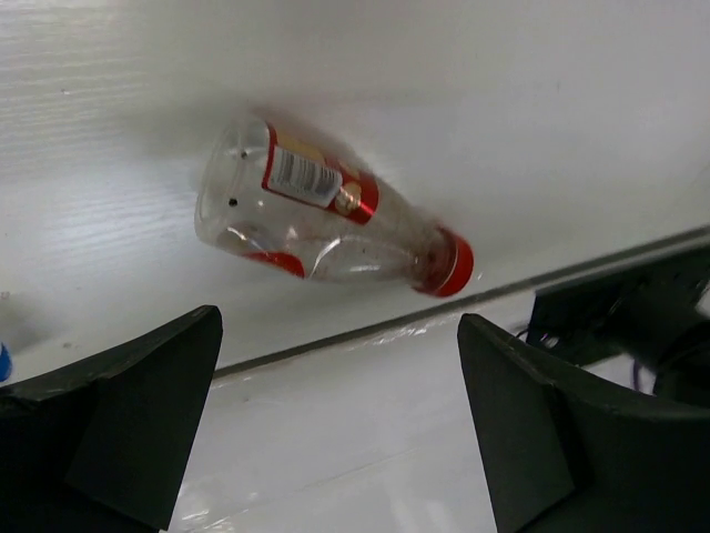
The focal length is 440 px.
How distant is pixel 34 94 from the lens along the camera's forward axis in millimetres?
169

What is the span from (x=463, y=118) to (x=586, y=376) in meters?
0.184

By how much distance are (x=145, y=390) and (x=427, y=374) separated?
0.264 m

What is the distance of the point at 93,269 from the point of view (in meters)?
0.211

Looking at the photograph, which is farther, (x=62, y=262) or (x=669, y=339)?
(x=669, y=339)

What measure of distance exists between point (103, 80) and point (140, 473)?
0.506 feet

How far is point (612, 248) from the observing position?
0.343 metres

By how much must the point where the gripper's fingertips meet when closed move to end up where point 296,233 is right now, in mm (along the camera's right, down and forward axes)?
(-18, -32, 35)

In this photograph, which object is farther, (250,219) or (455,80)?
(455,80)

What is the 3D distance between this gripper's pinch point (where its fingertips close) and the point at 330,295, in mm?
120

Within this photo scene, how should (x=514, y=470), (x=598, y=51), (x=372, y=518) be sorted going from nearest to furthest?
1. (x=514, y=470)
2. (x=598, y=51)
3. (x=372, y=518)

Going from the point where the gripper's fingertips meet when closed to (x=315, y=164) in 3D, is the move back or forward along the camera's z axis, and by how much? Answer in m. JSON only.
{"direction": "forward", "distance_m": 0.026}

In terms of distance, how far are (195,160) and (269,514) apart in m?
0.301

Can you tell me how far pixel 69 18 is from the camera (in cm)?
16.1

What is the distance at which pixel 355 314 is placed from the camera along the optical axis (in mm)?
284

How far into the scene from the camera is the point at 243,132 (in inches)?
7.09

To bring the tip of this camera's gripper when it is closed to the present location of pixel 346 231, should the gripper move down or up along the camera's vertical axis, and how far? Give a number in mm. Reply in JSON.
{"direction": "up", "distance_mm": 34}

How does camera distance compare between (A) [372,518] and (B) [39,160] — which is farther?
(A) [372,518]

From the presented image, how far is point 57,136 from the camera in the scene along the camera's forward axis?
0.584 ft

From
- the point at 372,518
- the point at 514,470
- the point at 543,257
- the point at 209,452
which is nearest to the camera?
the point at 514,470

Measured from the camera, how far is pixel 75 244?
0.202m

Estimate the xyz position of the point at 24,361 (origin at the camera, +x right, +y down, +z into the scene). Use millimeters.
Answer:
(-170, 47, 222)

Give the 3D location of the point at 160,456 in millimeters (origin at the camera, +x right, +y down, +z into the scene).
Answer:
(-48, 46, 106)

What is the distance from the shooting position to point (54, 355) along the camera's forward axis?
0.743 feet

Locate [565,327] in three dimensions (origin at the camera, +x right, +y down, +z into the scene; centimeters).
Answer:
(17.2, 4.6, 35.4)

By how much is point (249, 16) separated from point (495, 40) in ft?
0.409

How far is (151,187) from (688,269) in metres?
0.421
